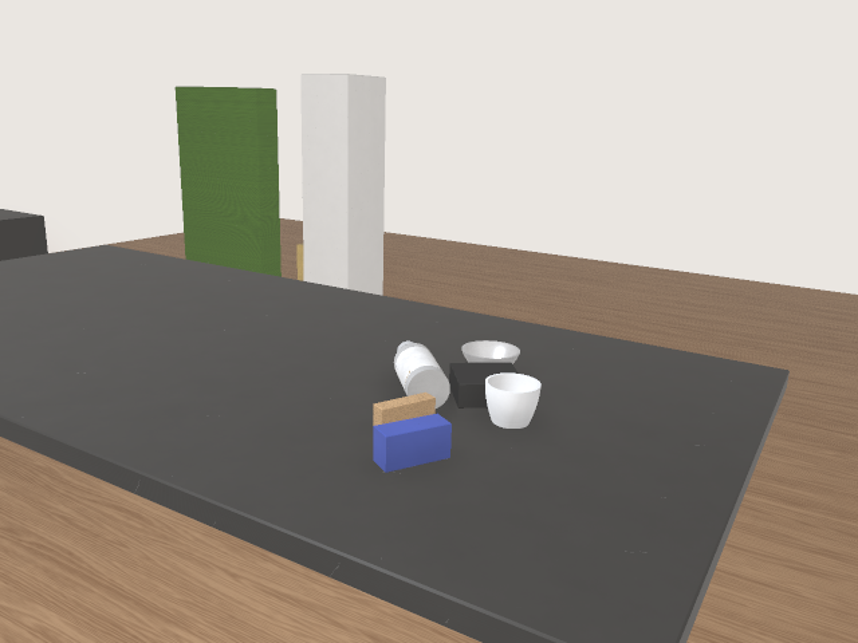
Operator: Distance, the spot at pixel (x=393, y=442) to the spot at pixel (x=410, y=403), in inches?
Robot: 4.5 in
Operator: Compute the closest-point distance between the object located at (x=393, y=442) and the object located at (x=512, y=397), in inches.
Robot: 3.4 in
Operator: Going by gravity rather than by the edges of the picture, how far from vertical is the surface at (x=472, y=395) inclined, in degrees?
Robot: 0 degrees
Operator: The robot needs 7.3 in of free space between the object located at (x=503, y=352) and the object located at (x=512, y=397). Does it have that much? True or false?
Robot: False
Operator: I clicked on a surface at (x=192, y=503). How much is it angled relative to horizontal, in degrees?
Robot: 89 degrees
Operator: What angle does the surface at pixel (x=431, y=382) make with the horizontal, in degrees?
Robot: 90 degrees
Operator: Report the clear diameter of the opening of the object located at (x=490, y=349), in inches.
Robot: 3.0 in
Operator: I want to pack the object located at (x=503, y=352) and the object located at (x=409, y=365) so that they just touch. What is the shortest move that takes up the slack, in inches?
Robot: 2.0 in
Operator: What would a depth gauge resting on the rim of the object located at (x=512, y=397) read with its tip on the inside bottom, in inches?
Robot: 1.7 in
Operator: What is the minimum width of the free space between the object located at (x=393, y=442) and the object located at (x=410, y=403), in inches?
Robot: 2.3 in
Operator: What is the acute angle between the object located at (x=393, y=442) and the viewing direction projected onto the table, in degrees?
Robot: 60 degrees
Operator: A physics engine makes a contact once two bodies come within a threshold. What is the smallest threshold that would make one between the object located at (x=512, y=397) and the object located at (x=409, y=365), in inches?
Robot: 1.9 in
